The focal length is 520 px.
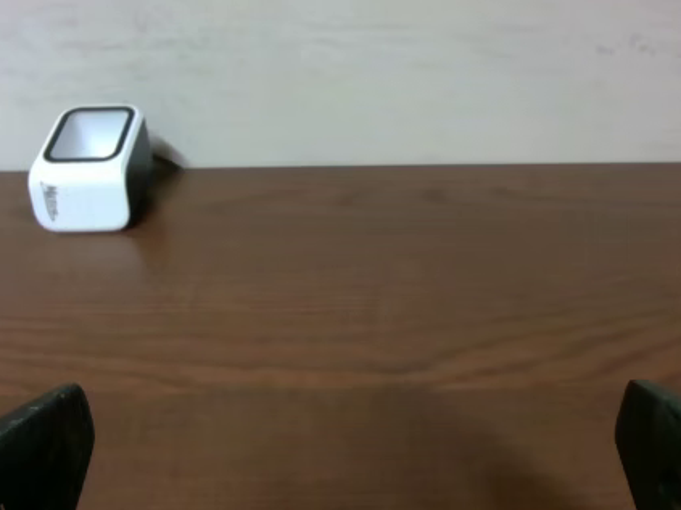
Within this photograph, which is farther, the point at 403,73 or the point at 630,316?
the point at 403,73

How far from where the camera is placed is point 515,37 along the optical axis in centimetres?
52.7

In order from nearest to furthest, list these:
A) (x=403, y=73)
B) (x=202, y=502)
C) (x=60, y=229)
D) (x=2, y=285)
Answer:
1. (x=202, y=502)
2. (x=2, y=285)
3. (x=60, y=229)
4. (x=403, y=73)

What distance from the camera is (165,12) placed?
1.704 ft

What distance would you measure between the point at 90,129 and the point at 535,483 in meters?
0.47

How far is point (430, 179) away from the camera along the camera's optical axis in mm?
564

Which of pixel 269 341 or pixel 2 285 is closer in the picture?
pixel 269 341

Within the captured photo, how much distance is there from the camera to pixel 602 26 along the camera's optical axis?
0.52 meters

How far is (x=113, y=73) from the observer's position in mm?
552

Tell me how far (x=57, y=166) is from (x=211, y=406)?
28.5 centimetres

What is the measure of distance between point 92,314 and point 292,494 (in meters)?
0.21

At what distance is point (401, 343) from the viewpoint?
1.147ft

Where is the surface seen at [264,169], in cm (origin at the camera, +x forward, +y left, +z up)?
(59.7, 8.6, 9.8)

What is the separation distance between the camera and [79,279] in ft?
1.39

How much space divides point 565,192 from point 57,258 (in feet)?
1.59

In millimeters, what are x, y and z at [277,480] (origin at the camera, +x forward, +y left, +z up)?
(268, 32, -114)

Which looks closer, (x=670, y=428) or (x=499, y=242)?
(x=670, y=428)

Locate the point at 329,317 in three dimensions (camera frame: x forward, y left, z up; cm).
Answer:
(37.4, 0.8, -4.5)

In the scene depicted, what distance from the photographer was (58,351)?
13.88 inches

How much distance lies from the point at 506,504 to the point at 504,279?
7.54 inches

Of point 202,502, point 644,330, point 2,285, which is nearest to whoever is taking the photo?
point 202,502

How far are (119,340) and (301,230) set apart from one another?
7.21 inches

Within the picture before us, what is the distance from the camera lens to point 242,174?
0.59 metres
